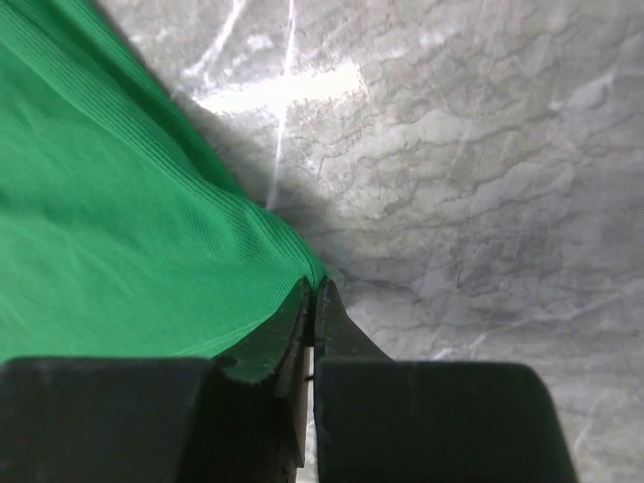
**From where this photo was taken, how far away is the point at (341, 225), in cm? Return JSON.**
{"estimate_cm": 15.1}

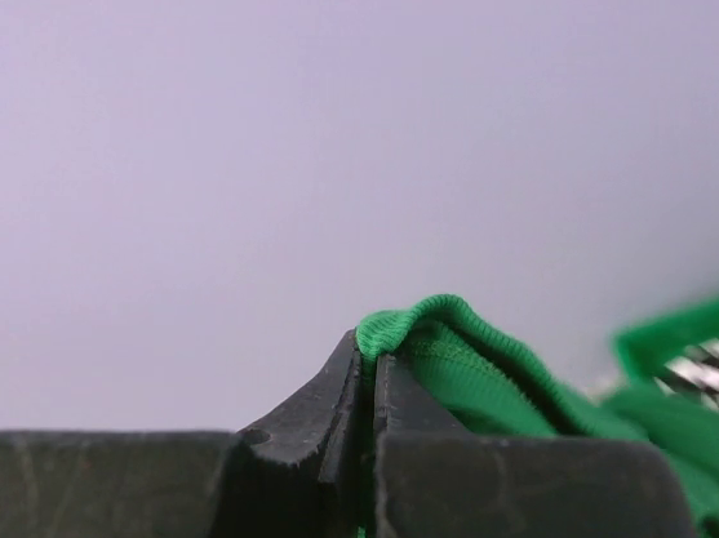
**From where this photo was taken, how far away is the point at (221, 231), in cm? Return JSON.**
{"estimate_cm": 45.2}

